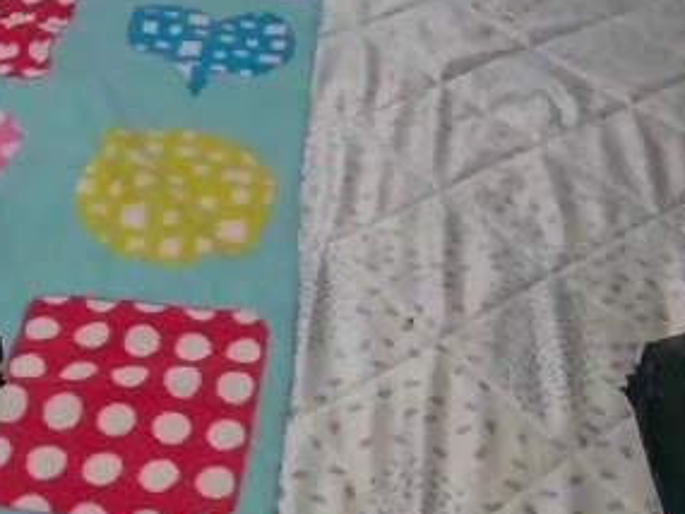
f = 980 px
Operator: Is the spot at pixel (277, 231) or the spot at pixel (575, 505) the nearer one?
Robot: spot at pixel (575, 505)
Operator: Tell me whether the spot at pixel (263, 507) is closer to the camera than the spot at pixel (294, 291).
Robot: yes
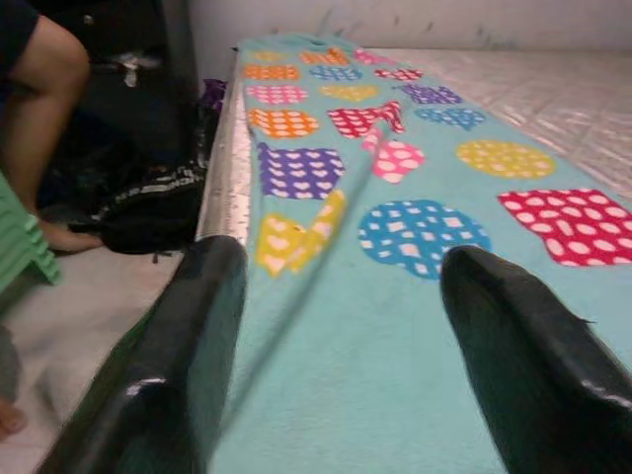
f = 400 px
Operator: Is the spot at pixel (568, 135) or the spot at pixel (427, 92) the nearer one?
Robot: spot at pixel (568, 135)
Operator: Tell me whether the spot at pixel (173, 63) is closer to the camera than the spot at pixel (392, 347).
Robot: no
